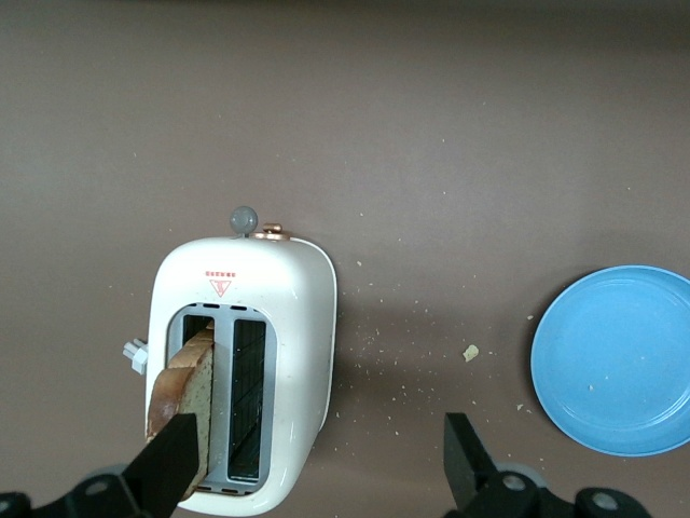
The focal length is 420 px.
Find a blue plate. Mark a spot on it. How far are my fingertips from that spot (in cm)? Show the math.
Where the fingertips would meet: at (322, 422), depth: about 16.4 cm
Blue plate: at (619, 363), depth: about 44.4 cm
Forward = object depth - fingertip depth = 44.4 - 16.4 = 28.0 cm
Right of the fingertips: about 30.1 cm
Down from the fingertips: about 4.4 cm
Distance = sqrt(forward^2 + right^2 + down^2) = sqrt(28.0^2 + 30.1^2 + 4.4^2) = 41.3 cm
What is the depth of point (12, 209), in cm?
51.0
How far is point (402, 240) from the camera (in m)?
0.467
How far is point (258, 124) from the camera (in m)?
0.477
